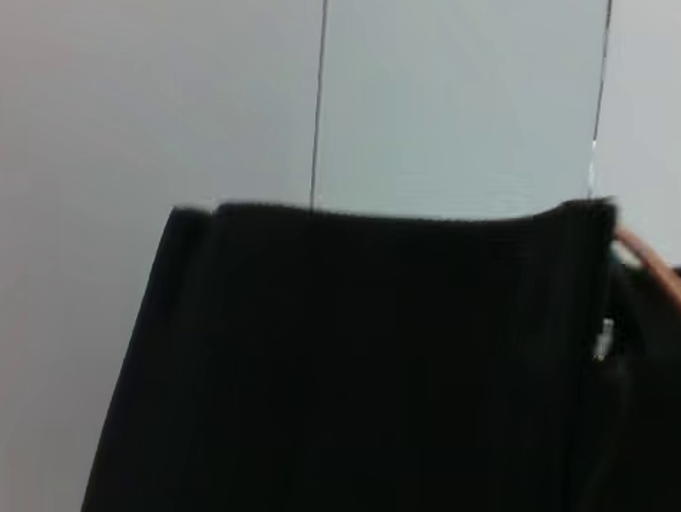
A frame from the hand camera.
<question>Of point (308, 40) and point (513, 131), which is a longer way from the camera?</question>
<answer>point (513, 131)</answer>
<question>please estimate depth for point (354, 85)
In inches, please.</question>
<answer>23.8</answer>
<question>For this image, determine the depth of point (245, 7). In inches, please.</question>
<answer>20.6</answer>
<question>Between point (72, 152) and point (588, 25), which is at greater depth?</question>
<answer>point (588, 25)</answer>
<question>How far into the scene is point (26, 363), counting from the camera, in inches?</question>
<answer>17.8</answer>
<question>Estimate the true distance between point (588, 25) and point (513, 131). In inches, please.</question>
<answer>5.8</answer>
